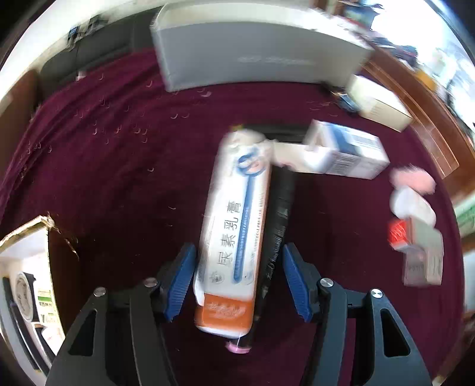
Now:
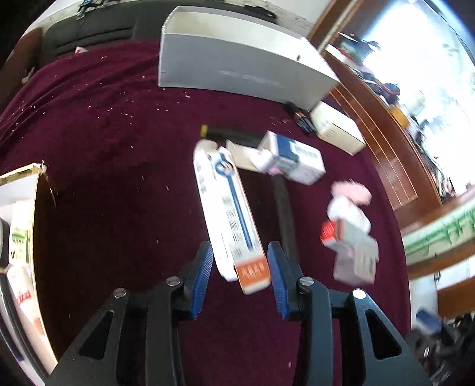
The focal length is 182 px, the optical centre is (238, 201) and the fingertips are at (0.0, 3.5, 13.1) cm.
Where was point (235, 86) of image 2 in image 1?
[260, 73]
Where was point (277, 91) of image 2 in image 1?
[306, 70]
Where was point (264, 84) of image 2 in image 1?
[291, 65]
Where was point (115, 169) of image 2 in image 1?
[137, 202]
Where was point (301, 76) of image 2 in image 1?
[328, 48]
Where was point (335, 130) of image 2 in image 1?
[380, 107]
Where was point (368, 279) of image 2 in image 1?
[437, 282]
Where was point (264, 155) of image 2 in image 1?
[319, 153]
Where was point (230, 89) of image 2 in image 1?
[255, 78]
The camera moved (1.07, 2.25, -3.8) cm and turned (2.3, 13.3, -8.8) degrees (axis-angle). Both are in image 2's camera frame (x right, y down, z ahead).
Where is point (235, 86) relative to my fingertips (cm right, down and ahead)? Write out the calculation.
Same point in image 1: (260, 73)
Lens distortion: too large to triangulate
Depth by eye ≈ 23.7 cm
Right of the camera ≈ -0.4 cm
Down from the camera ≈ -17.3 cm
Offset = (right, down, depth) − fingertips = (-0.4, -17.3, 23.7) − (0.0, 3.5, 13.1) = (-0.4, -20.8, 10.6) cm
Is that point where the fingertips would close? no
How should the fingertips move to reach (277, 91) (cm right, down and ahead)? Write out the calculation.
Same point in image 1: (306, 70)
Lens distortion: too large to triangulate
Depth by eye ≈ 25.3 cm
Right of the camera ≈ 6.4 cm
Down from the camera ≈ -17.9 cm
Offset = (right, down, depth) − fingertips = (6.4, -17.9, 25.3) − (0.0, 3.5, 13.1) = (6.4, -21.4, 12.2) cm
Is that point where the fingertips would close? no
